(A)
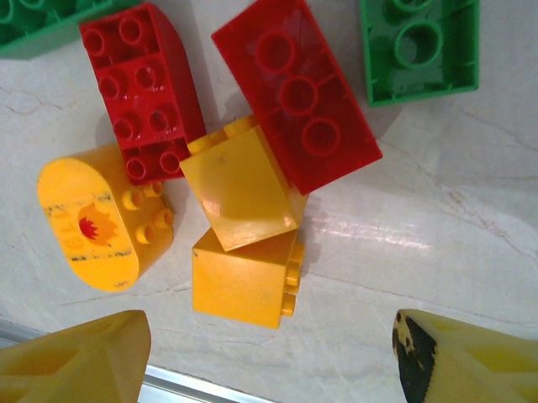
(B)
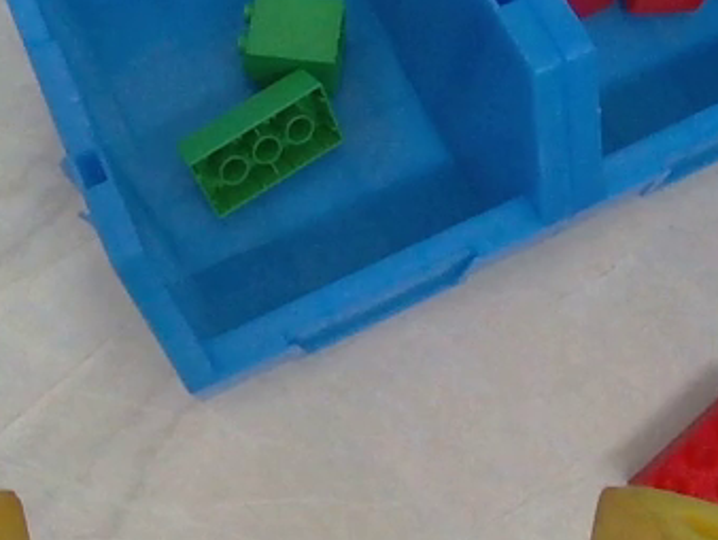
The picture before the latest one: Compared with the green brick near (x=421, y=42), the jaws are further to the left in the image.
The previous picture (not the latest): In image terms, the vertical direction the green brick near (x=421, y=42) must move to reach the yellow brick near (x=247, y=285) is down.
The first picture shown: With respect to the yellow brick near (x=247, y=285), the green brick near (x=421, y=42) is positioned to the right in the frame.
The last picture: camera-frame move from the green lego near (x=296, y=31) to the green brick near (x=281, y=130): 0.01 meters to the left, 0.04 meters down and 0.01 meters back
